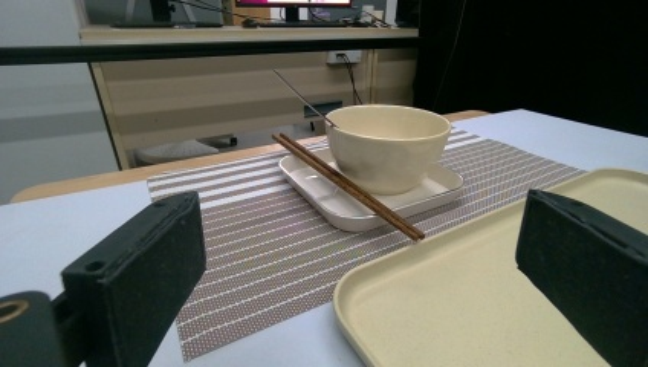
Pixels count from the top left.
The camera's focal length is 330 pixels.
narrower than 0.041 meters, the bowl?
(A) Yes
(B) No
B
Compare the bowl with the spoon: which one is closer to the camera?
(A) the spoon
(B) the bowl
B
